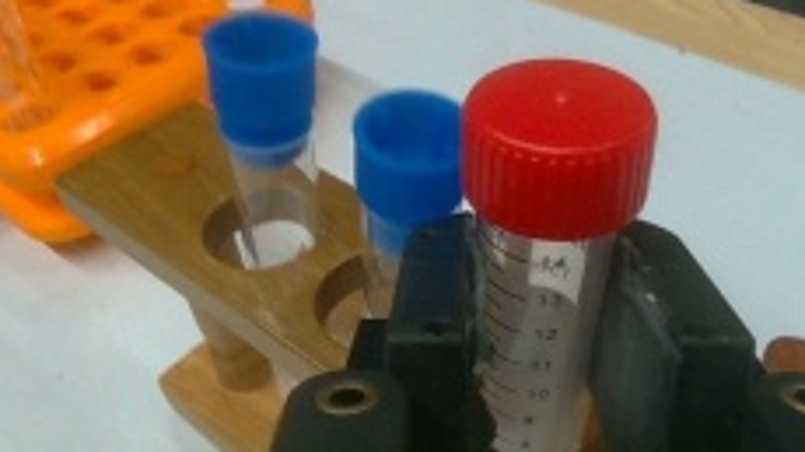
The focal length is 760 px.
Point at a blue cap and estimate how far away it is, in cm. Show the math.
Position in the image: (257, 40)
Edge pixels: (260, 12), (260, 155)
Apparent span = 155 - 12 = 143 px
Real span ~ 2.1 cm
Distance = focal length * real span / apparent span = 760 * 2.1 / 143 = 11.2 cm
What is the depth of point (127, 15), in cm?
27.4
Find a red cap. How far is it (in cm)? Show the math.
Position in the image: (558, 113)
Edge pixels: (463, 150), (652, 150)
Apparent span = 652 - 463 = 189 px
Real span ~ 1.7 cm
Distance = focal length * real span / apparent span = 760 * 1.7 / 189 = 6.8 cm
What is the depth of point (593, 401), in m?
0.089
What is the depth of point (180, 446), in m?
0.203
